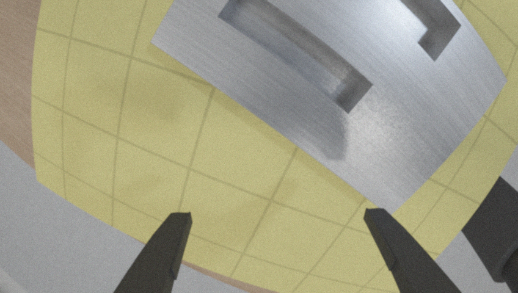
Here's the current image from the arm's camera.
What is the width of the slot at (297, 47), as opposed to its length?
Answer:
Around 0.019 metres
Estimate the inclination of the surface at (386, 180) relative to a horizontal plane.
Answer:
Around 0 degrees
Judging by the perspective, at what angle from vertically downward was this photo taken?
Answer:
Around 24 degrees
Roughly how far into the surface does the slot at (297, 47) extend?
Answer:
Around 0.018 metres
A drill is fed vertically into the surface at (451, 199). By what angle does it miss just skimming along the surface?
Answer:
Around 90 degrees
